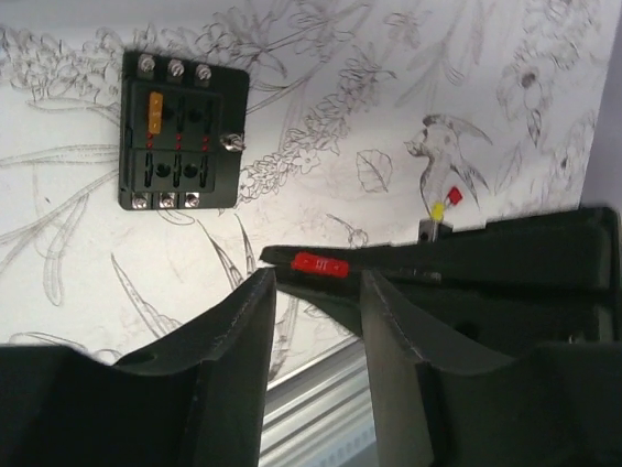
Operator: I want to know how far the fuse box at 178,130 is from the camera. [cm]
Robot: It's roughly 22.9 centimetres from the lens.
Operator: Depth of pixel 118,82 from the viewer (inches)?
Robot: Estimated at 8.8 inches.
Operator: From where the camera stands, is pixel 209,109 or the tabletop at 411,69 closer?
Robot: Pixel 209,109, I think.
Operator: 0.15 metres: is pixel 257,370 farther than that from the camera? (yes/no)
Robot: No
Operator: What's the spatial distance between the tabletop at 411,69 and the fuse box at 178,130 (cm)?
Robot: Estimated: 19.4 centimetres.
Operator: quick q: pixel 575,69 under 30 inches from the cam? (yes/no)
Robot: Yes
